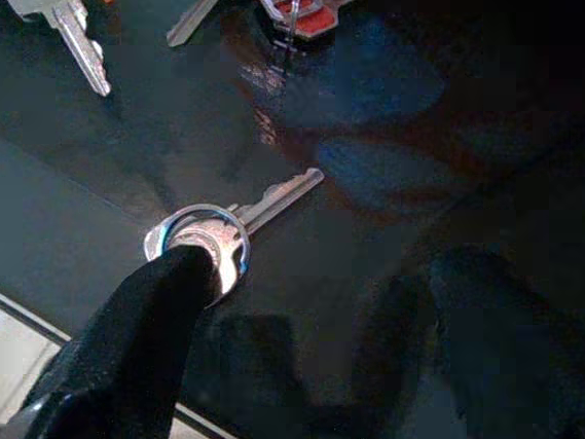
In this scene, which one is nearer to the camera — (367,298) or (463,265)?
(463,265)

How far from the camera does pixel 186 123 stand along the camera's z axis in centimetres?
13.2

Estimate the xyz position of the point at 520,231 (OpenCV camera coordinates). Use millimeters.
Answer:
(70, 4, 126)

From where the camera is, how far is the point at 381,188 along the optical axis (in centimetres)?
12.9

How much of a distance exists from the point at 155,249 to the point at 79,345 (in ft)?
0.170

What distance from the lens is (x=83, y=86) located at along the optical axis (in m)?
0.131

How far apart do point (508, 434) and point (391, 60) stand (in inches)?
4.64

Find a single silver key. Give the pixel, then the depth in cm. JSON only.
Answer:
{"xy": [226, 230], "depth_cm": 11.5}

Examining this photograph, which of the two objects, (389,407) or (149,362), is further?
(389,407)

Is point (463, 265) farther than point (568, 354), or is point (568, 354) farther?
point (463, 265)

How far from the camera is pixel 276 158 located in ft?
0.428

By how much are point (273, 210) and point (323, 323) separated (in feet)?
0.115

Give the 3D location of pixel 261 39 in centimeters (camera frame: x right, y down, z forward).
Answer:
(-1.1, -6.3, 14.5)

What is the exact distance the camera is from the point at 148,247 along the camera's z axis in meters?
0.116

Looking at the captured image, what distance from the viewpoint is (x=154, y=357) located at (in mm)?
71

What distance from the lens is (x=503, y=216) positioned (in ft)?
0.419

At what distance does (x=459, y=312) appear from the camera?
8.5 cm

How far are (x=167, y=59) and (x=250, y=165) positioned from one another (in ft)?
0.159
